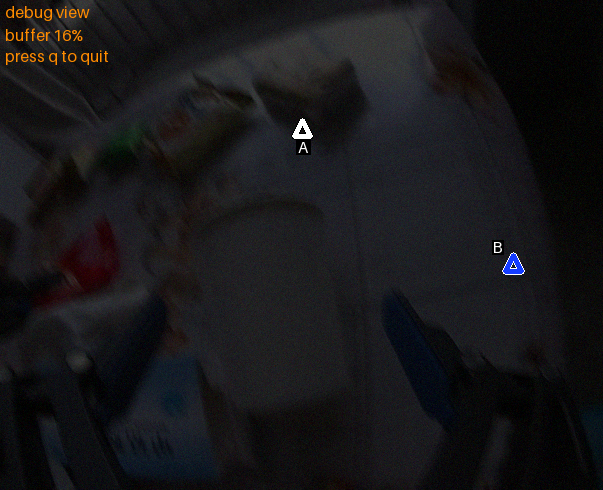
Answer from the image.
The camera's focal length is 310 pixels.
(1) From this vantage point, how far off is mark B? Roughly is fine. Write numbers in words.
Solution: Fourteen centimetres
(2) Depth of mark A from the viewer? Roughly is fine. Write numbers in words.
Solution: Twenty-three centimetres
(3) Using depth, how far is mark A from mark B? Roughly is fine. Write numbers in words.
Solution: Eighteen centimetres
